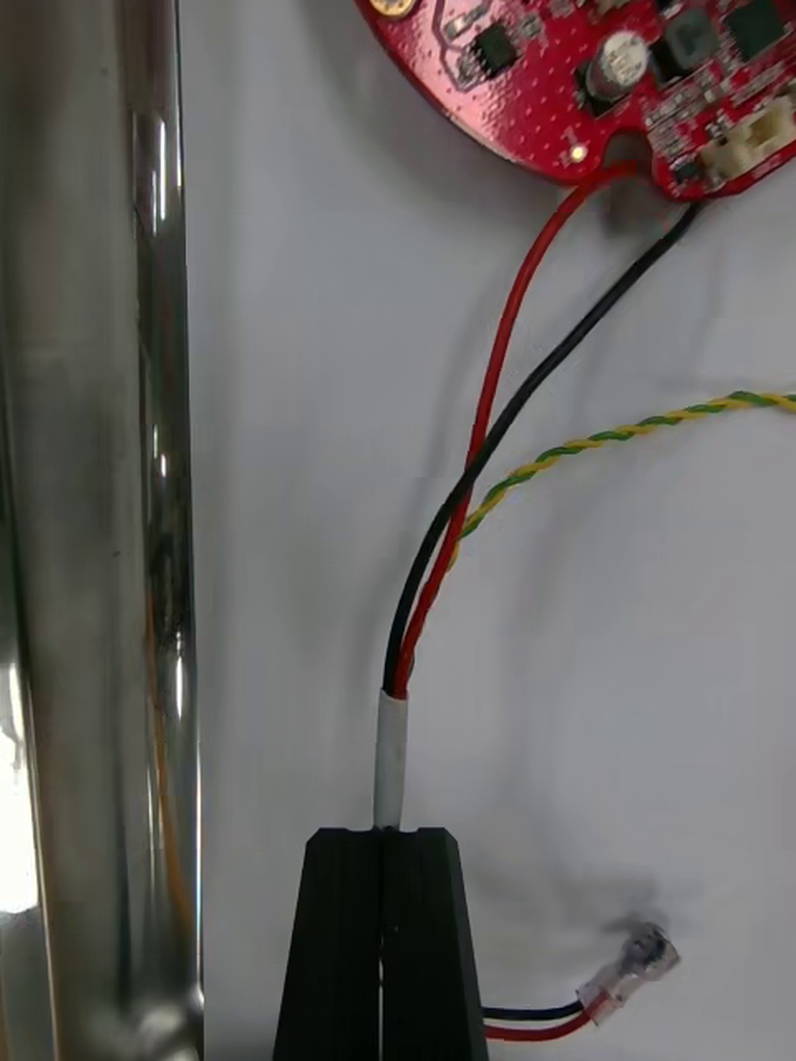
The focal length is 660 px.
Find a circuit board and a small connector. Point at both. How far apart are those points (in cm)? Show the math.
Circuit board: pixel (708, 96), depth ≈ 8.6 cm
Small connector: pixel (647, 952), depth ≈ 14.1 cm
Offset in the image plane ≈ 15.0 cm
Depth offset = 14.1 - 8.6 = 5.5 cm
Straight-line distance = √(offset in the image plane² + depth offset²) = √(15.0² + 5.5²) = 16.0 cm
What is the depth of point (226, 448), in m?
0.12
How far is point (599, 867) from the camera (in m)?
0.14
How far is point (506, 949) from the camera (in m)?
0.15
